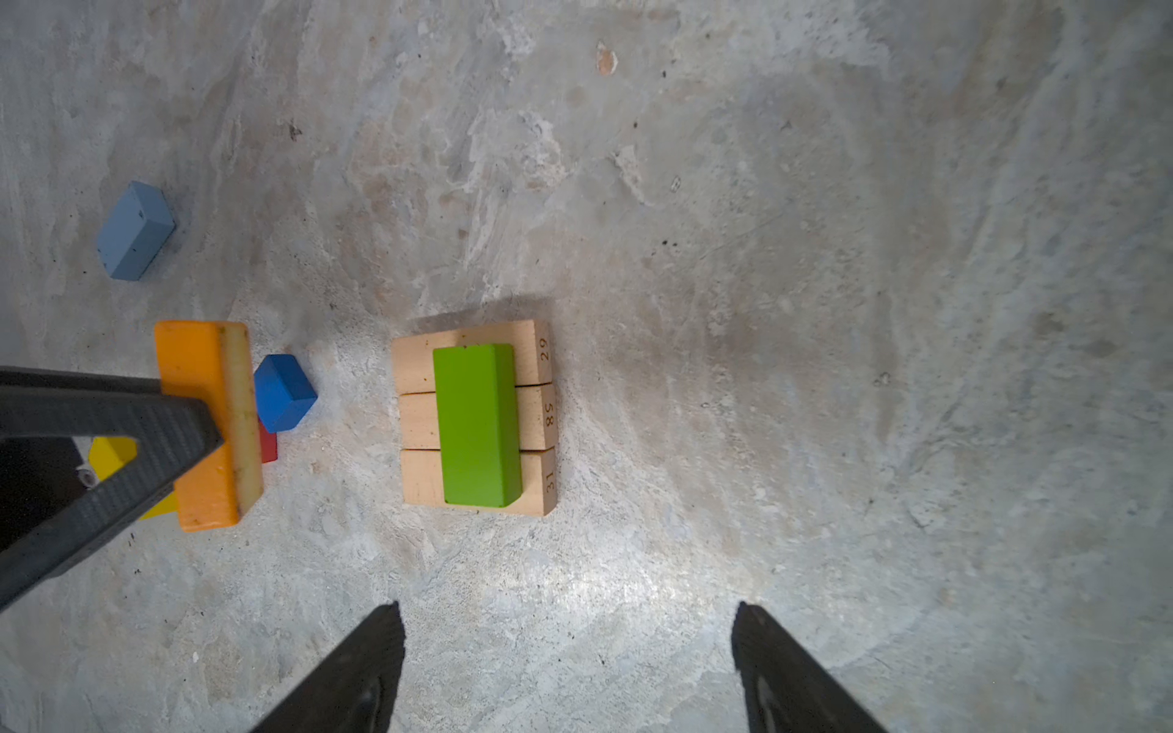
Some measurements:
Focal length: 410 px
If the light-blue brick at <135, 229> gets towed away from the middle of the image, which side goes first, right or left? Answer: left
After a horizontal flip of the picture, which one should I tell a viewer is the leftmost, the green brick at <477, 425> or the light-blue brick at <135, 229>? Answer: the green brick
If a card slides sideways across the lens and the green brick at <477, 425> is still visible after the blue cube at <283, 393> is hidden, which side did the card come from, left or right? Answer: left
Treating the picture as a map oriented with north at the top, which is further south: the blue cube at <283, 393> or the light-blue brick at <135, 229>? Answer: the blue cube
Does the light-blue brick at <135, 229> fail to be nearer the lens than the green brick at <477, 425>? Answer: yes
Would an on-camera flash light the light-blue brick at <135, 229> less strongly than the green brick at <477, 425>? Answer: yes
